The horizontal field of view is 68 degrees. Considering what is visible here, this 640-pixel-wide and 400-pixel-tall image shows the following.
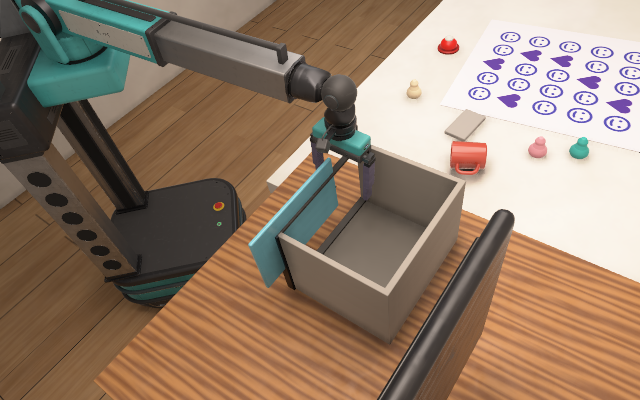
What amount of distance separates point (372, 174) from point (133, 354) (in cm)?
69.6

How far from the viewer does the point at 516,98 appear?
1569 millimetres

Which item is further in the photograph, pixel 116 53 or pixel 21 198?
pixel 21 198

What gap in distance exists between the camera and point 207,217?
79.30 inches

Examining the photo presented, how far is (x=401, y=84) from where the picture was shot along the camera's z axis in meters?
1.70

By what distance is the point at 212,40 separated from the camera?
3.465 ft

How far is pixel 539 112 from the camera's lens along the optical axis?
1513 millimetres

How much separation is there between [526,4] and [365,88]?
80.2 centimetres

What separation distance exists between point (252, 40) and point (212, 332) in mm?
666

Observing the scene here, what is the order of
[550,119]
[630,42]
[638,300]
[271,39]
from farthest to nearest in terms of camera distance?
1. [271,39]
2. [630,42]
3. [550,119]
4. [638,300]

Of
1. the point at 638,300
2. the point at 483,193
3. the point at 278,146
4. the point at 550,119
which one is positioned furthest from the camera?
the point at 278,146

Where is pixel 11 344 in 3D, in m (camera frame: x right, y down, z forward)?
(-1.326, 0.621, 2.055)

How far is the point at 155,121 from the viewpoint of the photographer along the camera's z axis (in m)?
2.93

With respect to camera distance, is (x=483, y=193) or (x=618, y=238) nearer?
(x=618, y=238)

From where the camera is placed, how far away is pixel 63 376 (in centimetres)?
192.8

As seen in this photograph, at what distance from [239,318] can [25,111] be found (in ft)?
2.60

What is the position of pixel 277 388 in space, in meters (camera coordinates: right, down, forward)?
(-0.091, 0.403, 1.021)

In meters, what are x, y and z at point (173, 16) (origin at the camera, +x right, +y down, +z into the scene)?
(-0.325, -0.408, 1.061)

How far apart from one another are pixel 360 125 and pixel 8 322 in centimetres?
180.0

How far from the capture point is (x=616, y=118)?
4.766ft

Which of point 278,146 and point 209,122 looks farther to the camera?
point 209,122

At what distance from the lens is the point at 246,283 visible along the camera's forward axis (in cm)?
120.0

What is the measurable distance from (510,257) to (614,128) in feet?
2.02
